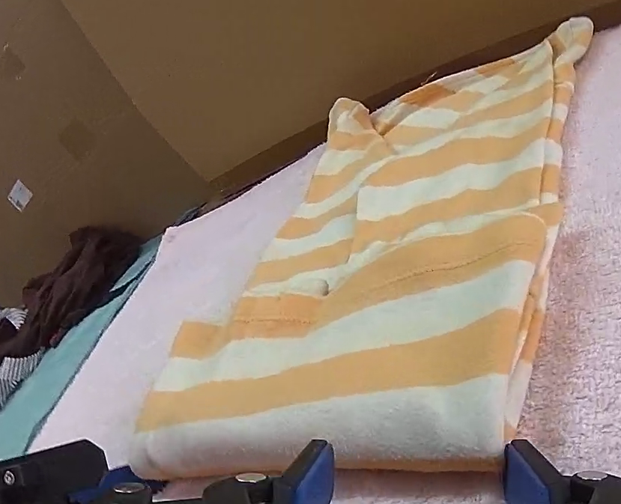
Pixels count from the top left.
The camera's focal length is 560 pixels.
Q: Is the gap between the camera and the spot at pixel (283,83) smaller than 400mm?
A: no
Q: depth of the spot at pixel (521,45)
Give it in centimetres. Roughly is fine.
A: Looks like 44cm.
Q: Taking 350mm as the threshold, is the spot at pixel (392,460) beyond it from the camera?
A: no
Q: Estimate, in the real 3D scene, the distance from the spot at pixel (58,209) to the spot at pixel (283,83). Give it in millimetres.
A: I'd say 514mm.
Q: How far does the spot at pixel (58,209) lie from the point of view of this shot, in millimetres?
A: I'd say 858mm.
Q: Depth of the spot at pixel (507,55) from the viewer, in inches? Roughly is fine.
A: I'd estimate 18in.
